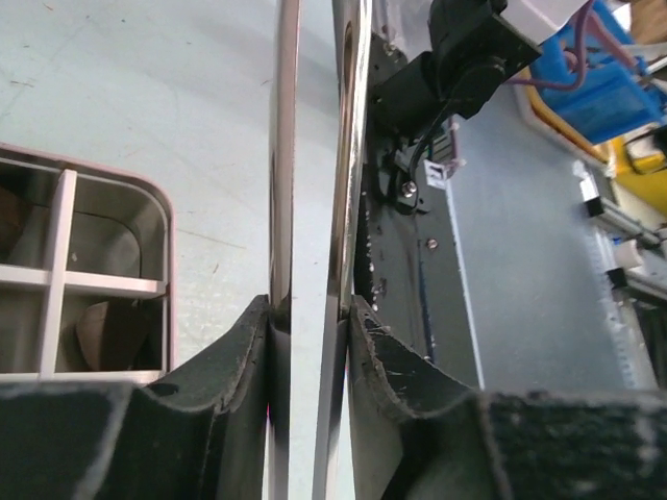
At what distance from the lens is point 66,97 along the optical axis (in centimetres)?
24.8

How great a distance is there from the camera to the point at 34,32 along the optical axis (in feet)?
0.816

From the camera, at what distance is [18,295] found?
17.8cm

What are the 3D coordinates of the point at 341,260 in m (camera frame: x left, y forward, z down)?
(-0.002, 0.121, 0.003)

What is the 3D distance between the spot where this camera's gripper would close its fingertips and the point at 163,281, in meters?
0.085

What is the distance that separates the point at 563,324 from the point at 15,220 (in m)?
0.555

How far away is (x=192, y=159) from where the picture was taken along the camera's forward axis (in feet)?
0.950

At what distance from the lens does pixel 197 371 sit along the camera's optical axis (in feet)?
0.273

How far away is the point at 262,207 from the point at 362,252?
0.307 ft

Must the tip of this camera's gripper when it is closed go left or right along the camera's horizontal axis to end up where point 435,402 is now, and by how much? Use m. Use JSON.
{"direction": "right", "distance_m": 0.023}

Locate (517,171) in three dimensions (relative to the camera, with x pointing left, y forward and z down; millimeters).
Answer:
(-247, 610, -106)

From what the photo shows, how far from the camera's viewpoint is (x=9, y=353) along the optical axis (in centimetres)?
17.9

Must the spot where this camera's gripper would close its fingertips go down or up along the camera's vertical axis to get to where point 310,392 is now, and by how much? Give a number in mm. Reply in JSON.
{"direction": "down", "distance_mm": 74}

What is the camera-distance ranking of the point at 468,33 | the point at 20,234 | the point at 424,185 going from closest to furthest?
the point at 20,234, the point at 468,33, the point at 424,185

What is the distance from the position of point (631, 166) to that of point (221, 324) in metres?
4.328

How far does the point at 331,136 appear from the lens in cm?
38.8

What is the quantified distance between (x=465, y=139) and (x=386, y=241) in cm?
23.3

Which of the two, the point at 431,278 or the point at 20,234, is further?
the point at 431,278

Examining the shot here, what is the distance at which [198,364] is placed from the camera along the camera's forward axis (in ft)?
0.289

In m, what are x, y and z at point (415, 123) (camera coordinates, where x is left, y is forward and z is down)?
(-0.074, 0.412, -0.116)

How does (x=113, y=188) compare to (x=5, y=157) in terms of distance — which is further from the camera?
(x=113, y=188)

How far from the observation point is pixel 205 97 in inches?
12.34

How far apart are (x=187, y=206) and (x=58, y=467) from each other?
0.259m

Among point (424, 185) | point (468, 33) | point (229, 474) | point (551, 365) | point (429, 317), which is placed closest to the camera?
point (229, 474)

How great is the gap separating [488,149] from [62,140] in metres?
0.484

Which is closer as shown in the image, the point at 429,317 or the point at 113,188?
the point at 113,188

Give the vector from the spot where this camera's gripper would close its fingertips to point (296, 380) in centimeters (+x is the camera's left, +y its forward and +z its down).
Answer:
(1.6, 13.6, 6.6)
